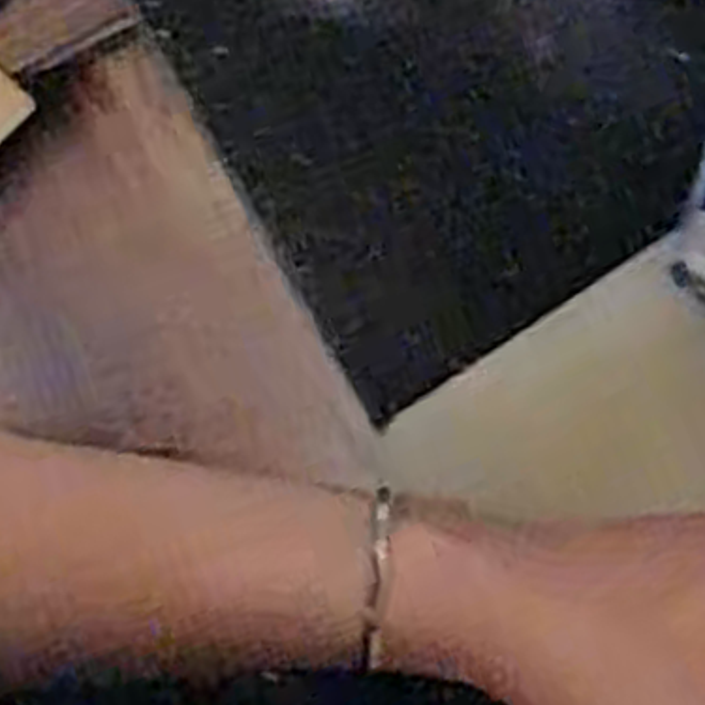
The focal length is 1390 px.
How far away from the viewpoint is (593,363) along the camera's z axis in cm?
49.5

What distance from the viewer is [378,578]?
0.39m

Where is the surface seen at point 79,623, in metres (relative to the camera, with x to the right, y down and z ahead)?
(-0.068, 0.068, 0.374)

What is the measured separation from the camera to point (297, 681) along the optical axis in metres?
0.40

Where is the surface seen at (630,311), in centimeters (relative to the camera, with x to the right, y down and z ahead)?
(9.9, -1.4, 49.0)

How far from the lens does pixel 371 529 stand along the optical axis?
39.7cm

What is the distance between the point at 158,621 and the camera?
1.238 feet

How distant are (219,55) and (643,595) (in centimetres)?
36.9

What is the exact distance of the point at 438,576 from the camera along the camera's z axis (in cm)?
38.4

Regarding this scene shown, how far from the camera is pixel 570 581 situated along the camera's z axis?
15.16 inches

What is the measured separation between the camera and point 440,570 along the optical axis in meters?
0.38

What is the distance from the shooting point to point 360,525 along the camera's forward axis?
396mm

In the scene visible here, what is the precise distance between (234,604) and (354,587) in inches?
1.25

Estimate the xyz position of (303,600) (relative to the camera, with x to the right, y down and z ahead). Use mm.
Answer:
(-12, 65, 381)
